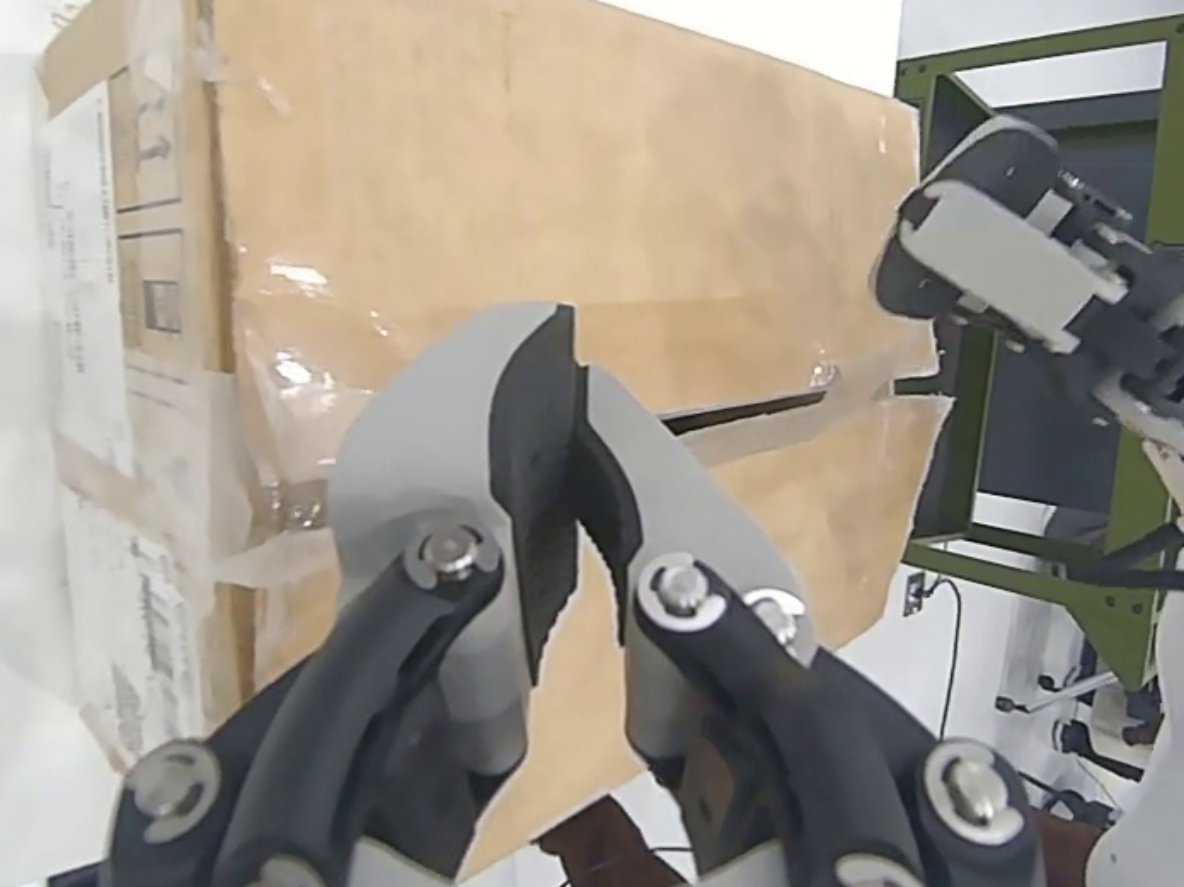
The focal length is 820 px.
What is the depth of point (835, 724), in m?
0.073
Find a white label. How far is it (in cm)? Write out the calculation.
Location: (74, 142)
Edge pixels: (70, 105), (94, 455)
Size in the image = sqrt((94 - 70)^2 + (455 - 105)^2) = 351 px
True size: about 10.2 cm
Depth = focal length * true size / size in the image = 820 * 10.2 / 351 = 23.8 cm
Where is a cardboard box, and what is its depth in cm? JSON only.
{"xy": [316, 142], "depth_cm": 16.7}
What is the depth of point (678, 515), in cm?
10.2
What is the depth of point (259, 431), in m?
0.161
